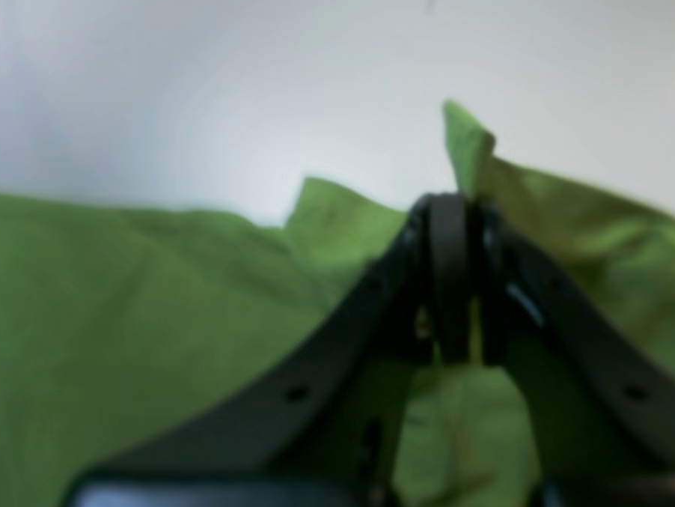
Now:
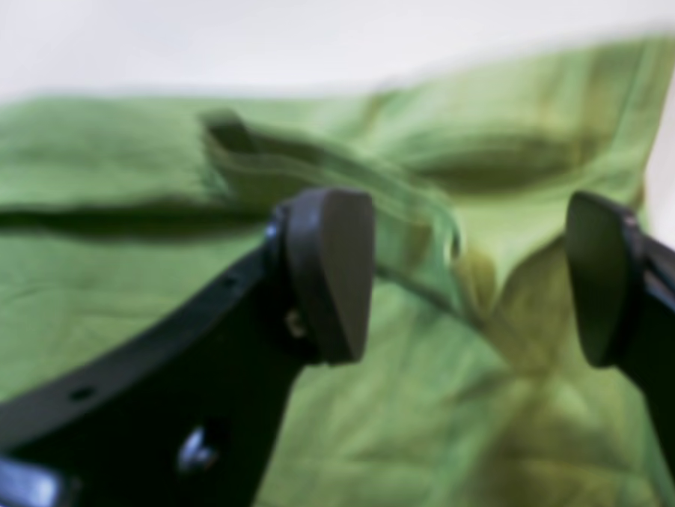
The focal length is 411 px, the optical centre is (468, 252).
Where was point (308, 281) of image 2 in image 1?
on the gripper
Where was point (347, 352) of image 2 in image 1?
on the gripper
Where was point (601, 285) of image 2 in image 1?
on the gripper
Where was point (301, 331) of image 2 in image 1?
on the gripper
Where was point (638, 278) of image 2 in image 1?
on the gripper
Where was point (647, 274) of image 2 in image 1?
on the gripper
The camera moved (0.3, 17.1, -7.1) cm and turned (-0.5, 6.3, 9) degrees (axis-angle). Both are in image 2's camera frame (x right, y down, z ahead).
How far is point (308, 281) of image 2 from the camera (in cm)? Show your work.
In image 1: it moves with the camera, so can't triangulate
Depth by eye ≈ 7.7 cm
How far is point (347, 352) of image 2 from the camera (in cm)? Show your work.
In image 1: it moves with the camera, so can't triangulate
Depth by eye ≈ 8.7 cm
